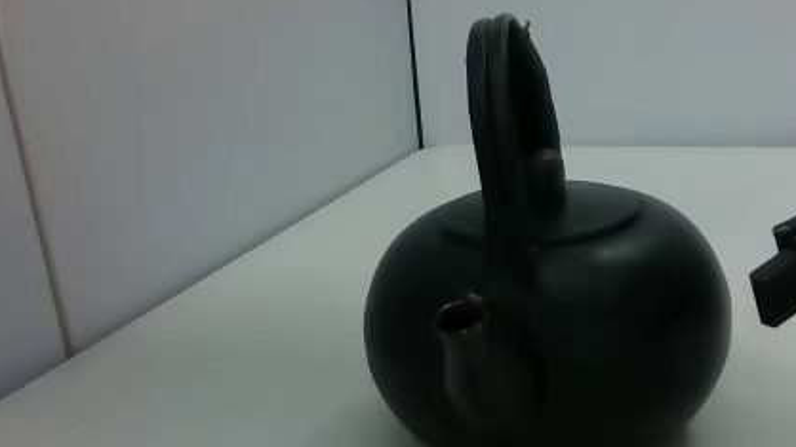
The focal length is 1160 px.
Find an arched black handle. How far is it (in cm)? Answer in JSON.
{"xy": [515, 130], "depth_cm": 38.0}
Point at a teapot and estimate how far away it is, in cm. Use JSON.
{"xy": [549, 310], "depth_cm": 37.8}
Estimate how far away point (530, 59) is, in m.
0.383
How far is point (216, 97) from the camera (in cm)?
65.1
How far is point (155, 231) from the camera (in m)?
0.619
